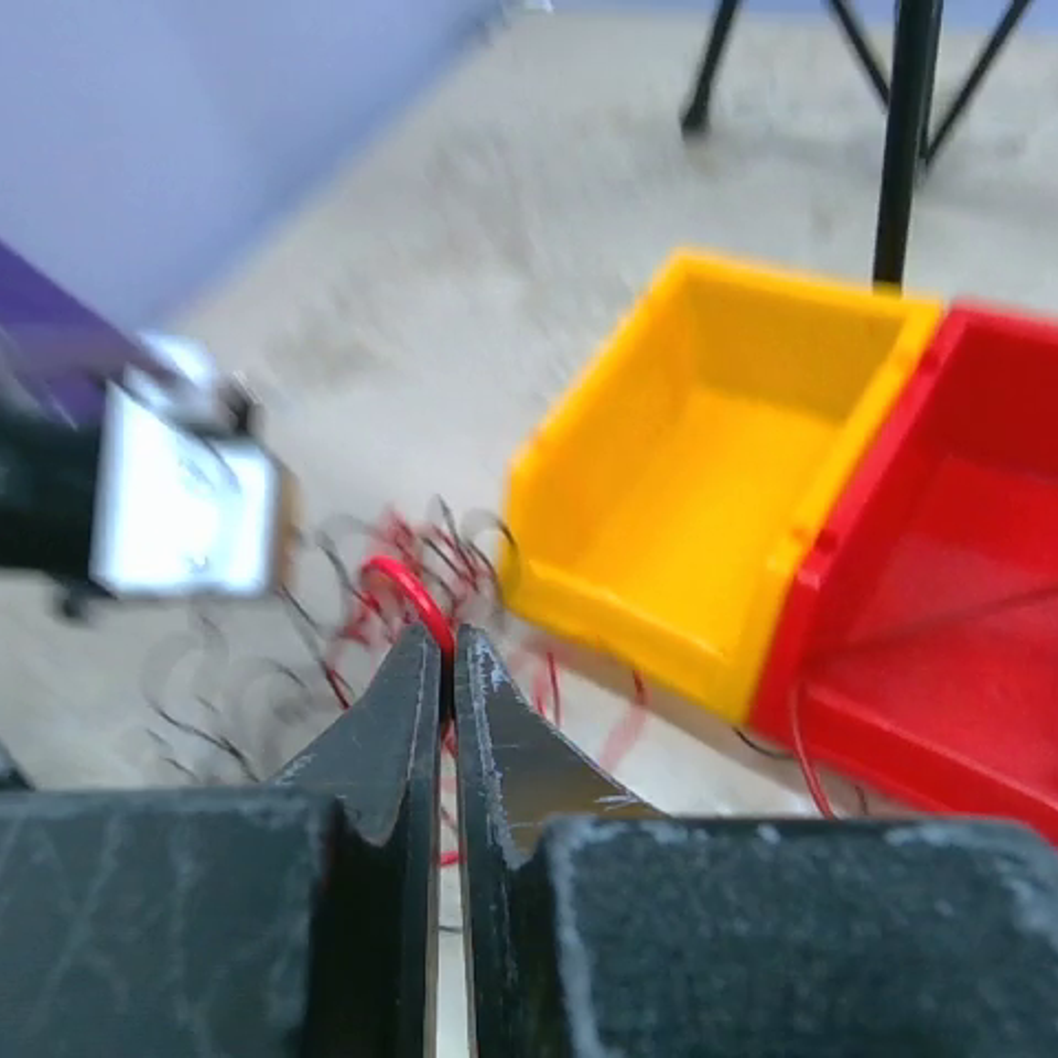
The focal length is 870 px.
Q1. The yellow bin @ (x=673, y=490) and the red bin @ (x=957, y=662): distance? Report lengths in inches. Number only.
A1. 5.7

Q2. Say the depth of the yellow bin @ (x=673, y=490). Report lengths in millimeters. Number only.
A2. 420

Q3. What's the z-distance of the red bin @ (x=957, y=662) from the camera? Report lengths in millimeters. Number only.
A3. 333

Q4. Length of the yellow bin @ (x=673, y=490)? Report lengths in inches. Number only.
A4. 7.0

